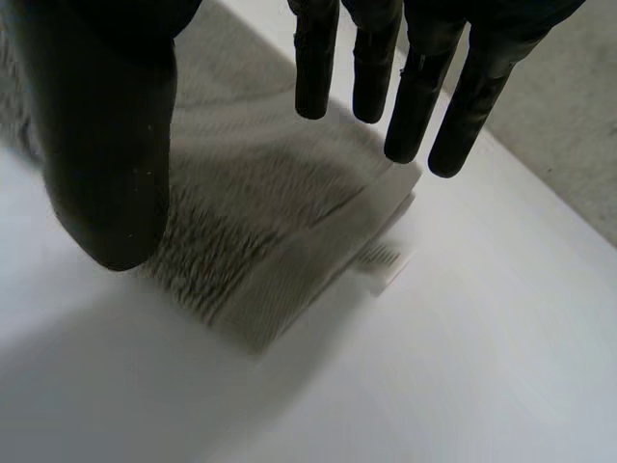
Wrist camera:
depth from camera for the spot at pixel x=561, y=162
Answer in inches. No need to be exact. It's about 21 in away.
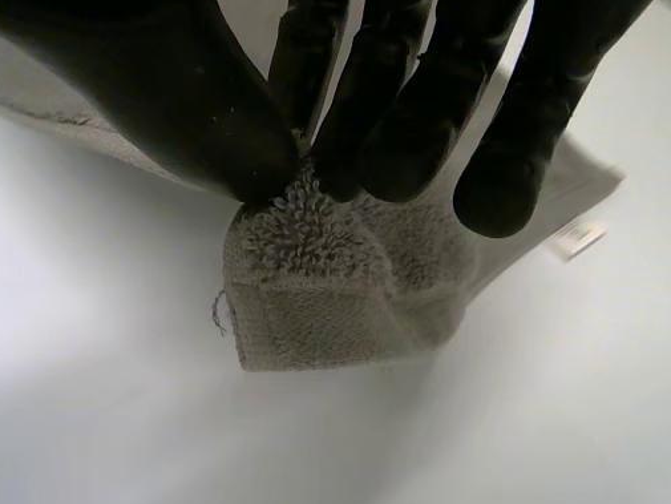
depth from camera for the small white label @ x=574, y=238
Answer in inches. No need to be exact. It's about 14 in away.
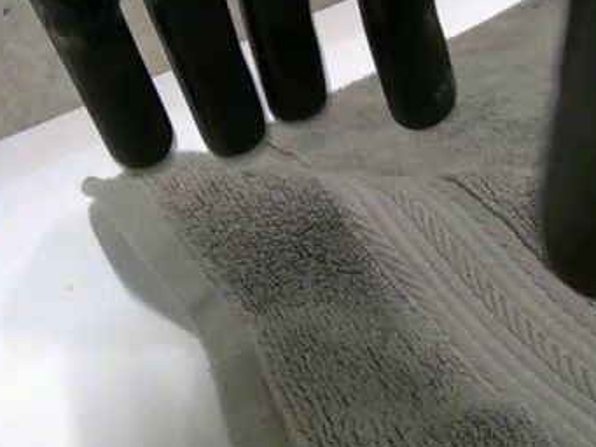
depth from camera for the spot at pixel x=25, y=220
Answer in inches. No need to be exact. It's about 17 in away.
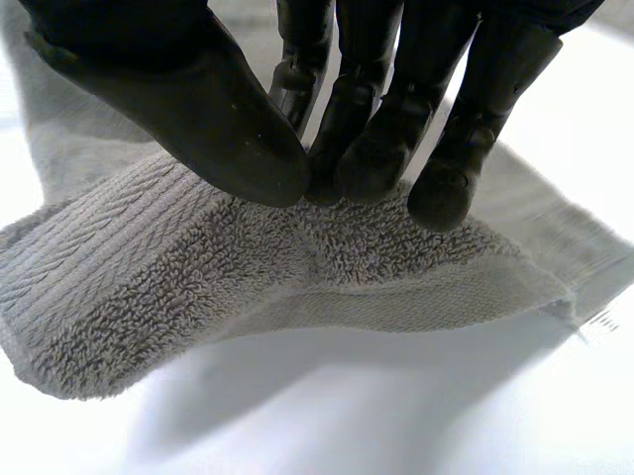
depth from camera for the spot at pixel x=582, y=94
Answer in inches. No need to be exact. It's about 17 in away.
